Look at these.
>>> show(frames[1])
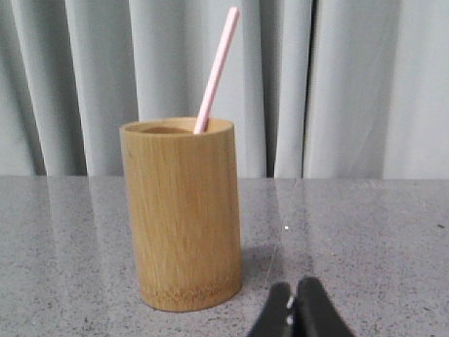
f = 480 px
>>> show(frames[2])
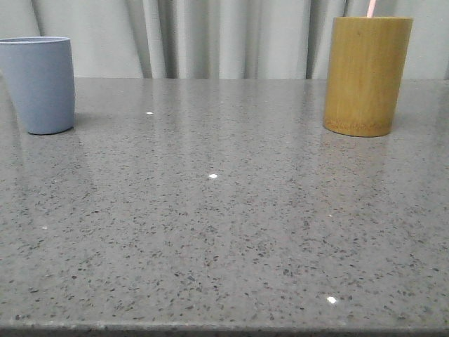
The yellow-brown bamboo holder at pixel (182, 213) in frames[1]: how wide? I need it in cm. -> 7.6 cm.
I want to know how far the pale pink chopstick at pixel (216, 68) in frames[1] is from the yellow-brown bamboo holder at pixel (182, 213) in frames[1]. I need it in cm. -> 12.9 cm.
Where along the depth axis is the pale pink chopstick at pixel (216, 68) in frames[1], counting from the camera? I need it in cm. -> 38.7 cm.
